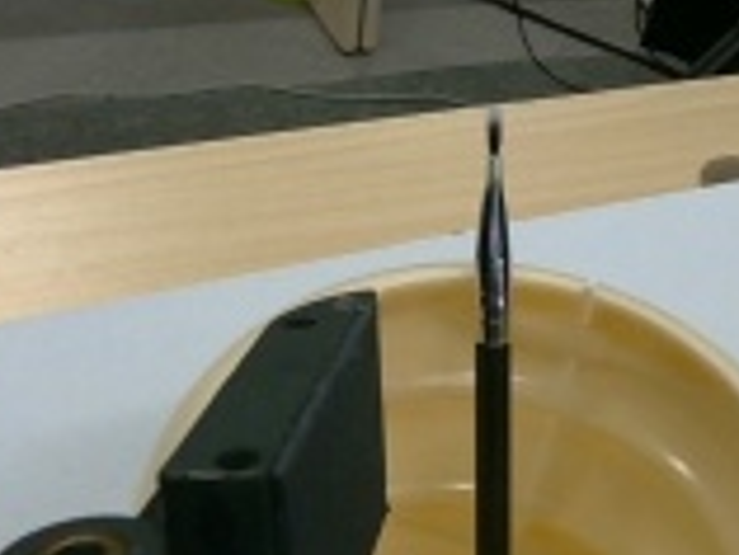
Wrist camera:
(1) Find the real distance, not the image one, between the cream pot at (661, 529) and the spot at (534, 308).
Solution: roughly 4.7 centimetres
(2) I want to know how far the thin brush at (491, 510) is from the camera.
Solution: roughly 14.8 centimetres
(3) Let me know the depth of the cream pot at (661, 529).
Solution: roughly 18.1 centimetres
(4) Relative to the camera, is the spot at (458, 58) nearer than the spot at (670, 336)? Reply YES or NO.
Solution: NO
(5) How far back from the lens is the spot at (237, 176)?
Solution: roughly 38.6 centimetres
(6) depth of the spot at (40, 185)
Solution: roughly 37.4 centimetres
